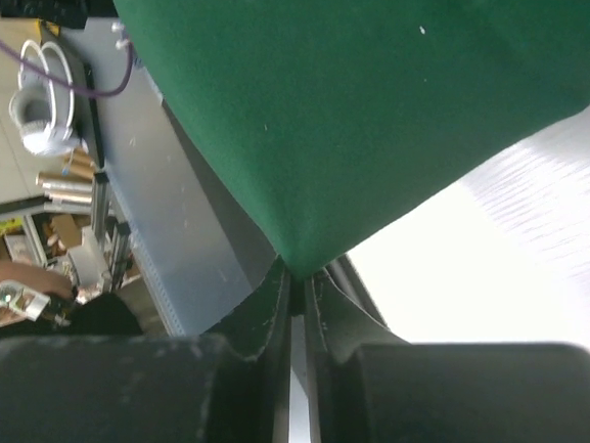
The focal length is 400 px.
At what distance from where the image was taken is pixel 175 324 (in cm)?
74.1

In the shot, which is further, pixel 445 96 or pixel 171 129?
pixel 171 129

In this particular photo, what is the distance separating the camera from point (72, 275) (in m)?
0.987

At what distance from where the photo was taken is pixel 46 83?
763 mm

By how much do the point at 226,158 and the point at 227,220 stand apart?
310 millimetres

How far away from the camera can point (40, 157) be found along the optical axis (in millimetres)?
2361

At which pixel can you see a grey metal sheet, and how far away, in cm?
(165,242), 65.7 cm

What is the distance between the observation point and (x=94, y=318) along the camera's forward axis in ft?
3.102

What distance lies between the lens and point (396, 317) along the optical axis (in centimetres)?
29.3

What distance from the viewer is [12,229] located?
7.526 ft

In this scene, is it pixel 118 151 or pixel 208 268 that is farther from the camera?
pixel 118 151

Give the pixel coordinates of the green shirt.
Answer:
[379, 109]

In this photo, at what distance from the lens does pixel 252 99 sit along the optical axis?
141 millimetres

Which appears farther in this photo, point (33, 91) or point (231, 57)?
point (33, 91)

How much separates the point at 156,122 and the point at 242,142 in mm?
445

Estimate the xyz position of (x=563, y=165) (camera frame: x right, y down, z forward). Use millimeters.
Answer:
(124, -26, 181)

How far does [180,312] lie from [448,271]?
55.3 cm

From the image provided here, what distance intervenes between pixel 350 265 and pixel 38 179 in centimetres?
245.1

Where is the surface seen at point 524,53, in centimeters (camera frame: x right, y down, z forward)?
(8.6, -6.3, 14.9)
